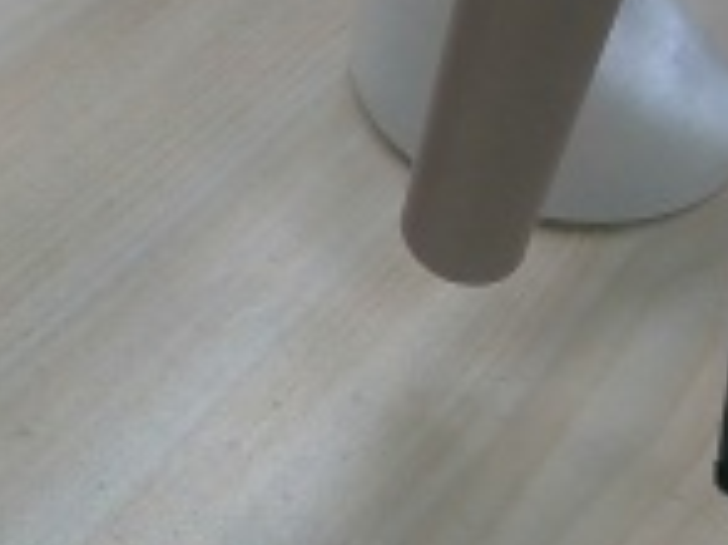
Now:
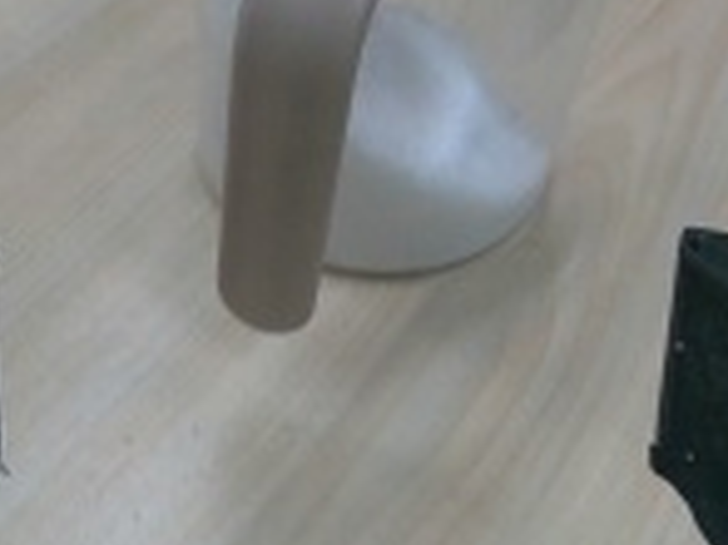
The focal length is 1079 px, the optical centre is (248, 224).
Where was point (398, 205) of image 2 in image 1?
[612, 138]
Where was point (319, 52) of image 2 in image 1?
out of view
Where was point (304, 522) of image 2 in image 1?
[493, 516]
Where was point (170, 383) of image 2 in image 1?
[326, 339]
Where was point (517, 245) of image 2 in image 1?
out of view
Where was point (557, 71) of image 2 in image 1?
out of view
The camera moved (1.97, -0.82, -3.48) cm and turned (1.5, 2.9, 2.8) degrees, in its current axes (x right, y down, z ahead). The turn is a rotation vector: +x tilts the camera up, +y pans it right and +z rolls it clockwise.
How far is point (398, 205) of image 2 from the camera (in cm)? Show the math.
Same point in image 1: (612, 138)
Lens distortion: small
Without the rotation = (612, 138) rotated by (-1.5, -2.9, -2.8) degrees = (548, 151)
Disparity in x = 548 - 398 = 150 px
Pixels from centre = 548 - 248 = 300 px
Depth = (focal length * move right - pixels from centre * move ahead) / disparity = (1079 * 1.97 - 300 * (-3.48)) / 150 = (2125.63 - (-1044)) / 150 = 3169.63 / 150 = 21.1 cm
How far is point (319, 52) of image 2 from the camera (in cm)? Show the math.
Same point in image 1: out of view, so can't triangulate
Depth ≈ 14.9 cm
